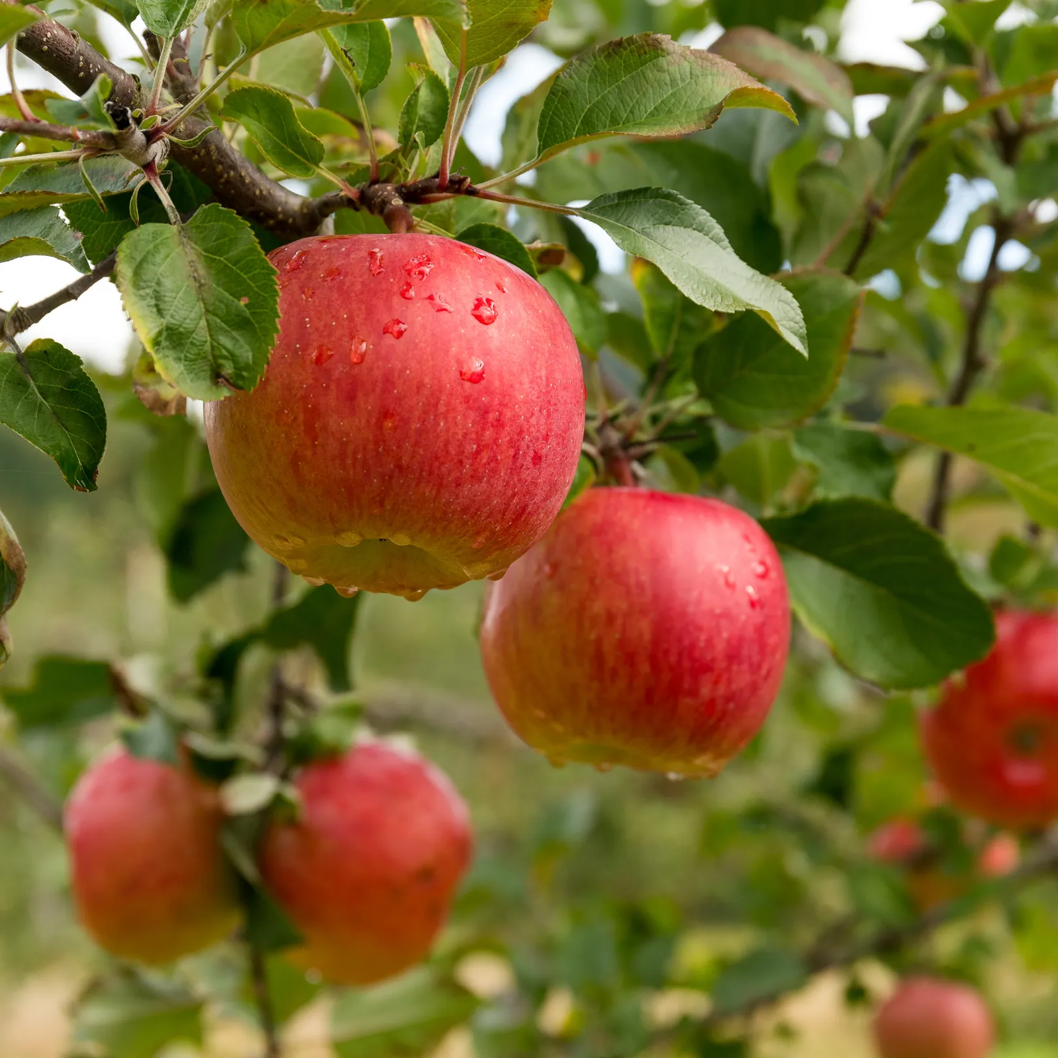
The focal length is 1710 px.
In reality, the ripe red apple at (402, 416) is eight centimetres wide.
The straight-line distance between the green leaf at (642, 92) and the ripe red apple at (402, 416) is nine centimetres.
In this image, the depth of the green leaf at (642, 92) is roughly thirty-eight centimetres.
